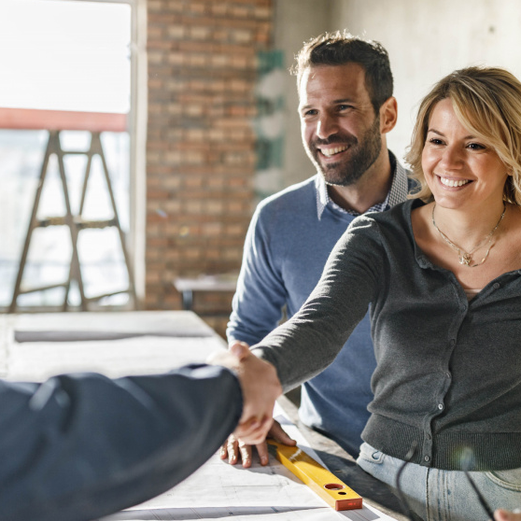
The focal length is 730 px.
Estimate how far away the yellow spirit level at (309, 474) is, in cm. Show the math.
Edge pixels: (268, 439), (356, 509)
Real span ≈ 22.7 cm
Apparent span = √((356 - 268)² + (509 - 439)²) = 112 px
Depth = focal length × real span / apparent span = 730 × 22.7 / 112 = 148.0 cm
